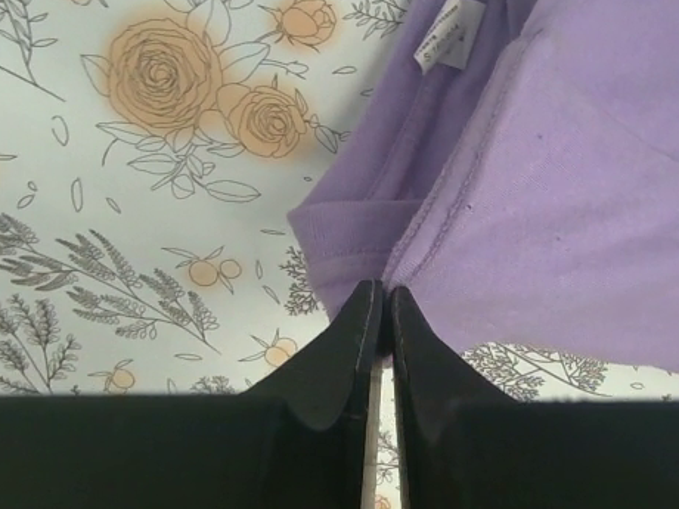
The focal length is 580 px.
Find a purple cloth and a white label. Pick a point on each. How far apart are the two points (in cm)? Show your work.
Purple cloth: pixel (638, 182), depth ~ 22.6 cm
White label: pixel (450, 37), depth ~ 20.9 cm
Difference across the image ~ 9.1 cm
Depth difference = 22.6 - 20.9 = 1.7 cm
Total distance = sqrt(difference across the image**2 + depth difference**2) = sqrt(9.1**2 + 1.7**2) = 9.3 cm
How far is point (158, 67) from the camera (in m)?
0.21
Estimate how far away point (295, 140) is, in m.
0.22
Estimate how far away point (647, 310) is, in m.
0.25
